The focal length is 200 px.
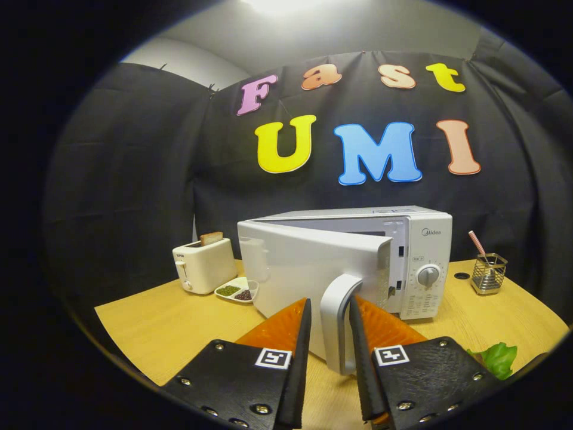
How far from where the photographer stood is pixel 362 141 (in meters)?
0.702

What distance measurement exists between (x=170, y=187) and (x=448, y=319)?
4.263ft

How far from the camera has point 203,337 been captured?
0.326 metres

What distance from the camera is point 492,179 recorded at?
0.426 meters

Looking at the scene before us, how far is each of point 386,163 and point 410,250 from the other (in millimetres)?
533

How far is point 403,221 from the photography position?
282 millimetres

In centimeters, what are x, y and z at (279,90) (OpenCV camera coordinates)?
(-8.7, -79.0, 88.2)

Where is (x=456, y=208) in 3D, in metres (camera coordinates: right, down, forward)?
(0.630, -0.039, 0.529)

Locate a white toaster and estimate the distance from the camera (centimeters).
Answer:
[203,266], 56.0 centimeters

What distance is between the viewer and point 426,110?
559 millimetres

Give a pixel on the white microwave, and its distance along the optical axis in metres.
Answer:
(419, 263), 0.255 metres

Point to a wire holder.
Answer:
(487, 273)

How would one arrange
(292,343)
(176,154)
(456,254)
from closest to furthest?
(292,343) < (456,254) < (176,154)

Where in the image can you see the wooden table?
(180, 334)

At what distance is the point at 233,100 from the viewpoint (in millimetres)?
1008

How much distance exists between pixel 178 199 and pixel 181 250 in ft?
1.951

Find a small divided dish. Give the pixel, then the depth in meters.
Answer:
(237,291), 0.559 meters

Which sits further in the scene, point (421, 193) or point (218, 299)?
point (421, 193)

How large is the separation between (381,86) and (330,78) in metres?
0.270

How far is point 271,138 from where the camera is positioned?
893mm

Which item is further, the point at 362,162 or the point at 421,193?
the point at 362,162

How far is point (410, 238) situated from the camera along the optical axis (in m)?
0.259
